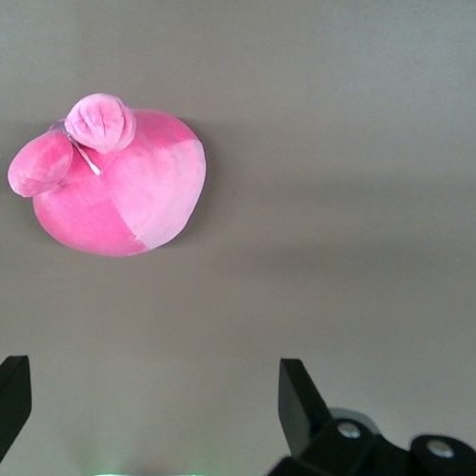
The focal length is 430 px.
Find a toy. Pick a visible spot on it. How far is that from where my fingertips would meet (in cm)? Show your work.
Where the fingertips would meet: pixel (159, 369), depth ≈ 16.4 cm
Toy: pixel (113, 177), depth ≈ 36.8 cm
Forward = object depth − fingertip depth = 36.8 − 16.4 = 20.4 cm
Right of the fingertips ≈ -5.4 cm
Down from the fingertips ≈ -9.2 cm
Total distance = √(forward² + right² + down²) = √(20.4² + (-5.4)² + (-9.2)²) = 23.0 cm
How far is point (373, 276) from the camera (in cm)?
56.9
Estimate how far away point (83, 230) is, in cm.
39.8
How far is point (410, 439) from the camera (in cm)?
64.9
